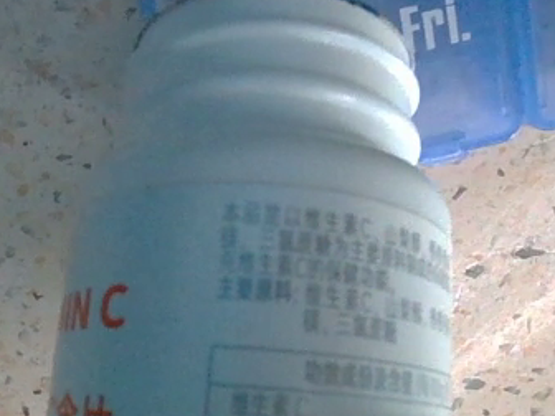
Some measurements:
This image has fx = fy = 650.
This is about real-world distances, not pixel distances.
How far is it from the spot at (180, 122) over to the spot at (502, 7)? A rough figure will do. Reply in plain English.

They're about 0.07 m apart.

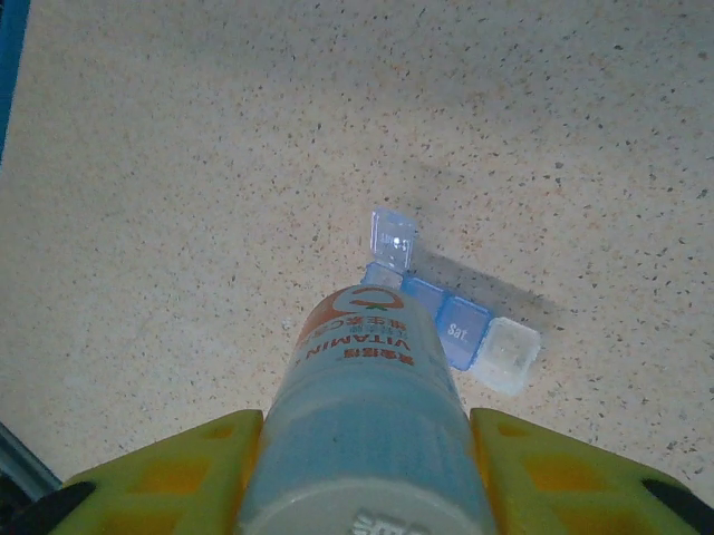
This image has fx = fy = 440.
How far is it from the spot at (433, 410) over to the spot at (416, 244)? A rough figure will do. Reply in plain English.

They're about 0.22 m apart.

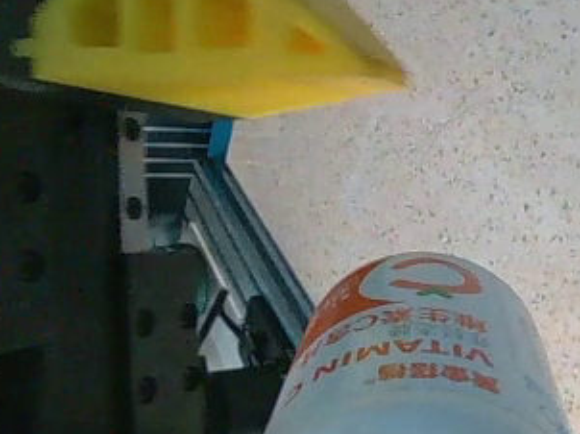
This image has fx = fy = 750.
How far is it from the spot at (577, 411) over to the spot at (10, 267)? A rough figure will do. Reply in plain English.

They're about 0.28 m apart.

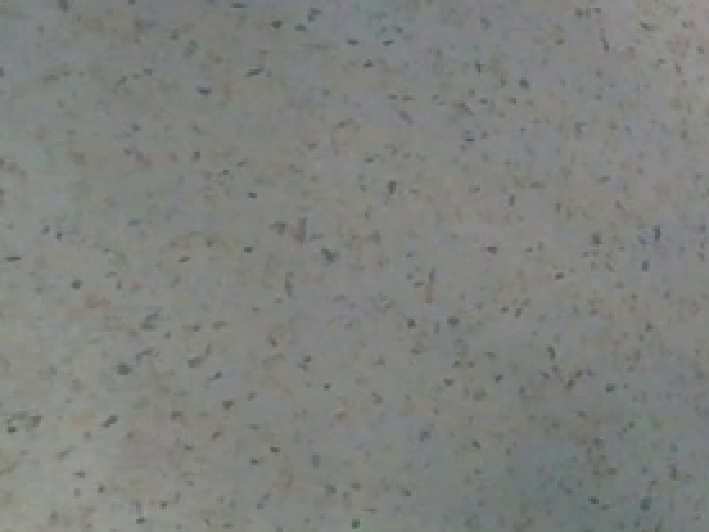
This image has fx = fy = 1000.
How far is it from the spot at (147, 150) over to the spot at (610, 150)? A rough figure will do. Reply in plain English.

They're about 0.14 m apart.

